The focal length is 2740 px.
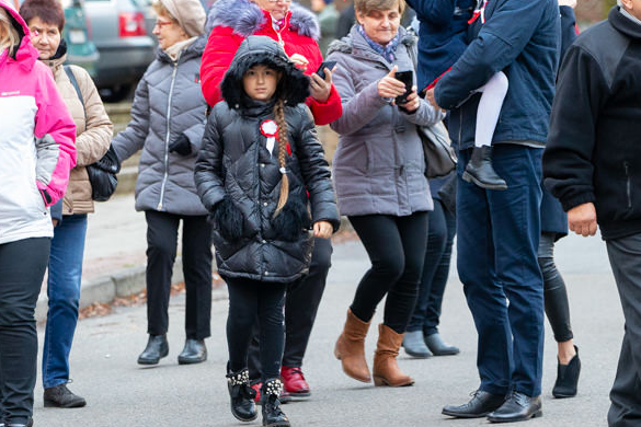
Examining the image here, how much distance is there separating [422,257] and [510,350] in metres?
1.73

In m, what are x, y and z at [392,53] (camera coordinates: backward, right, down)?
(-13.46, 0.35, -0.79)

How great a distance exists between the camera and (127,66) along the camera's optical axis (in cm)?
3385

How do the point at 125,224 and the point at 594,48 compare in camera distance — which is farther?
the point at 125,224

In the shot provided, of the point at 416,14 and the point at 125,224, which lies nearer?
the point at 416,14

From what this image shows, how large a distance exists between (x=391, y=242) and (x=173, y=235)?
234cm

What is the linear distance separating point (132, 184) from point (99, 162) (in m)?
14.2

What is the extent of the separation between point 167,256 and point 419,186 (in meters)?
2.21

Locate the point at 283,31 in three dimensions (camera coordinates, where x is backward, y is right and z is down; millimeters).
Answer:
(-12616, -171, -839)

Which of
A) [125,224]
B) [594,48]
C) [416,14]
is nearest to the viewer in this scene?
[594,48]

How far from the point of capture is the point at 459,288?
19.2 metres

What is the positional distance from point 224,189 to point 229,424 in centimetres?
105

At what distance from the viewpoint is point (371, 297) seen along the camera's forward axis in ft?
43.1

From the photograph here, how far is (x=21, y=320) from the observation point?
1077 centimetres

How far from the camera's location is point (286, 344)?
13.1 metres

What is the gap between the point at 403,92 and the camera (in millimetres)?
12297

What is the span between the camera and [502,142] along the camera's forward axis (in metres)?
11.2

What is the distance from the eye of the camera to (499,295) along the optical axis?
11550 millimetres

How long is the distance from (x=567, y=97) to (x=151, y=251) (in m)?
5.30

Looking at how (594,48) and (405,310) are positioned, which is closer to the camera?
(594,48)

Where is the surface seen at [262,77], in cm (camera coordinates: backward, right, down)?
(-1168, -25, -58)

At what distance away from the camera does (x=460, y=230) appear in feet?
38.3

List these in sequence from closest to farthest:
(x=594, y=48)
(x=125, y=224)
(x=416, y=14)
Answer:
(x=594, y=48) → (x=416, y=14) → (x=125, y=224)
